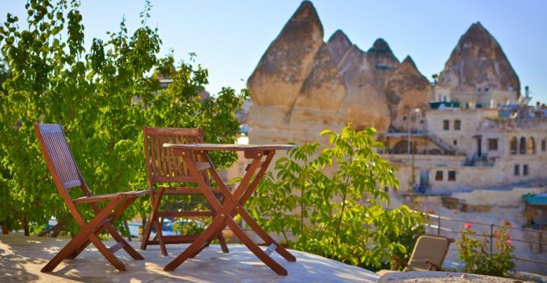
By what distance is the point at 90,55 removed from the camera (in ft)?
20.8

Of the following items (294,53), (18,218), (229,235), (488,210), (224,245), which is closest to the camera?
(224,245)

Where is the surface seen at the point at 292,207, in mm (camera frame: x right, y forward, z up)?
(177, 6328, -611)

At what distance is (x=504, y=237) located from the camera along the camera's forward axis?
9406 millimetres

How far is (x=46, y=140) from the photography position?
14.8 ft

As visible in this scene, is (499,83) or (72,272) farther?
(499,83)

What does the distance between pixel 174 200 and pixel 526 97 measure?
69.9m

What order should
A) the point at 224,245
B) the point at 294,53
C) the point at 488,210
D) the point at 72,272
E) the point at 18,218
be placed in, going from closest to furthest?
the point at 72,272 < the point at 224,245 < the point at 18,218 < the point at 294,53 < the point at 488,210

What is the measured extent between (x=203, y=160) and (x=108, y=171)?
158 cm

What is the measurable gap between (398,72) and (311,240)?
49.4 metres

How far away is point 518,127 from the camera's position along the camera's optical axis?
2069 inches

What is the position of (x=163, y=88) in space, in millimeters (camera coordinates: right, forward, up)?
(-1373, 8617, 664)

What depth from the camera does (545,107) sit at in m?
65.6

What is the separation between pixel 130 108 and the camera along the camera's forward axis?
6.69 meters

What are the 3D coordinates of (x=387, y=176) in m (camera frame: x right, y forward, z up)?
(1.00, 6.05, -0.31)

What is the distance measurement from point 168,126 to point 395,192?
35968 millimetres

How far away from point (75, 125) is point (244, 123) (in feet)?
115

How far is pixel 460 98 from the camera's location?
73688 millimetres

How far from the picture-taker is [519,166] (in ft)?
168

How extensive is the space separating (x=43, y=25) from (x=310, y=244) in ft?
10.1

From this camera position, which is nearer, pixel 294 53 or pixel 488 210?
pixel 294 53

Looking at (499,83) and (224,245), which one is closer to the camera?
(224,245)

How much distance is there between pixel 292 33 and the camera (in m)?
19.6
